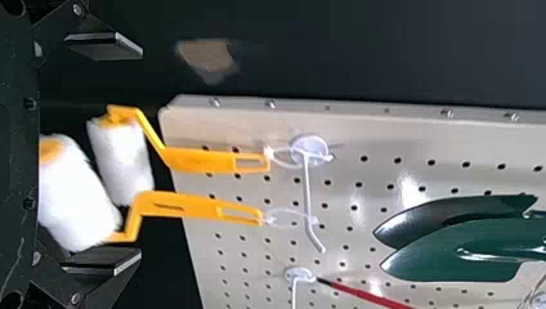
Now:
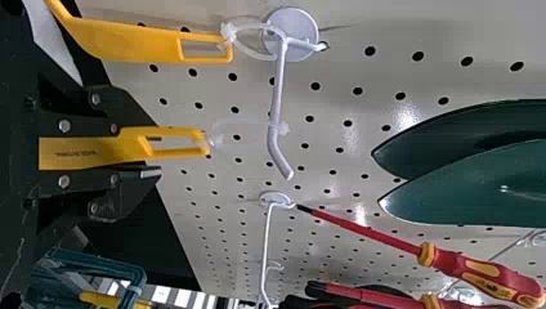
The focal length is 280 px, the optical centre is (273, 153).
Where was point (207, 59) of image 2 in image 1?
[251, 169]
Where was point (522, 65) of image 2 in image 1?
[469, 163]
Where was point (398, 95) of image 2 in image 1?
[389, 186]
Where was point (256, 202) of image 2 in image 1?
[281, 278]
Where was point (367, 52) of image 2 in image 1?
[362, 159]
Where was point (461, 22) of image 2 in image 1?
[421, 140]
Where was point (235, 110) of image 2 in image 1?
[267, 201]
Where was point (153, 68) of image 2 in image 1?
[209, 175]
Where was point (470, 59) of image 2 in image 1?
[433, 161]
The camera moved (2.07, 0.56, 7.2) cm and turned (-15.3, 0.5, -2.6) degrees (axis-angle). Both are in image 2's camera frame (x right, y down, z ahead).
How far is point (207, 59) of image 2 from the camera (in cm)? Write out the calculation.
Same point in image 1: (251, 169)
Lens distortion: small
Corrected for the turn = (251, 169) rotated by (15.3, -0.5, 2.6) degrees = (249, 92)
Parallax in x = 249 − 207 = 42 px
Pixels from centre = 249 − 273 = -24 px
Depth = (focal length × move right − pixels from centre × move ahead) / parallax = (280 × 2.07 − (-24) × 7.2) / 42 = (579.6 − (-172.8)) / 42 = 752.4 / 42 = 17.9 cm
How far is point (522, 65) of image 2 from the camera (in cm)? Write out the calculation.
Same point in image 1: (469, 163)
Lens distortion: small
Corrected for the turn = (469, 163) rotated by (15.3, -0.5, 2.6) degrees = (471, 96)
Parallax in x = 471 − 522 = -51 px
Pixels from centre = 471 − 273 = 198 px
Depth = (focal length × move right − pixels from centre × move ahead) / parallax = (280 × 2.07 − 198 × 7.2) / (-51) = (579.6 − 1425.6) / (-51) = -846 / (-51) = 16.6 cm
